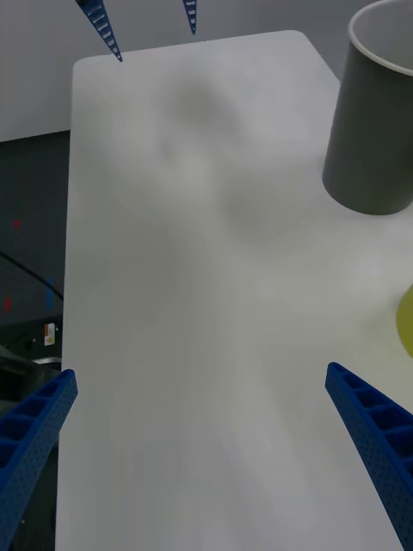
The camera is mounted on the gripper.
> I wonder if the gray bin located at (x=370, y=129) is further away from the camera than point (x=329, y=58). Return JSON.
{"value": false}
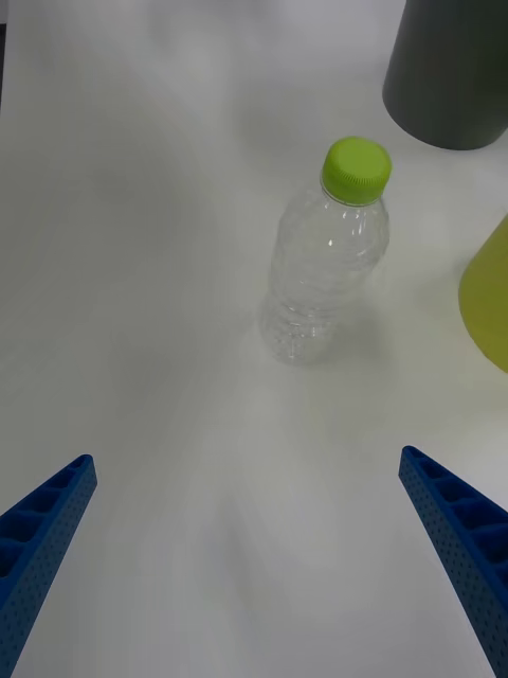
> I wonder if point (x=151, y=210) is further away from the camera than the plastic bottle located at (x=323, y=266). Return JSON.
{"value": true}
